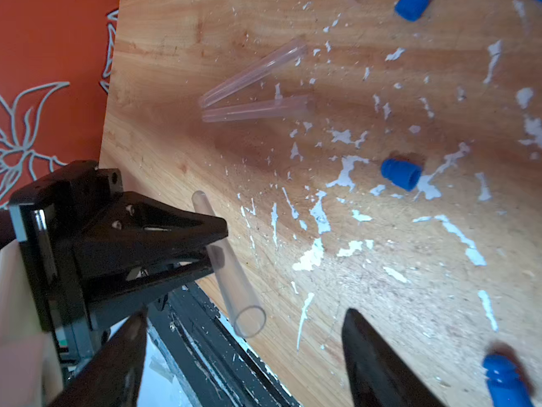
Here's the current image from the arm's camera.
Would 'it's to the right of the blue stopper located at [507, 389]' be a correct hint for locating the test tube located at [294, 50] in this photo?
No

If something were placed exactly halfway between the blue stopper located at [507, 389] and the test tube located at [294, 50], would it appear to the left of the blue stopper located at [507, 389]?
Yes

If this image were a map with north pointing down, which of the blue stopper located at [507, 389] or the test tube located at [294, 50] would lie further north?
The blue stopper

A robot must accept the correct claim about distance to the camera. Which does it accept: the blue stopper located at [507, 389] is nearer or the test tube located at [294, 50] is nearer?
The blue stopper is nearer

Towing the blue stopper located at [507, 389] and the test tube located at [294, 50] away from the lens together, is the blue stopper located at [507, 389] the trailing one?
Yes

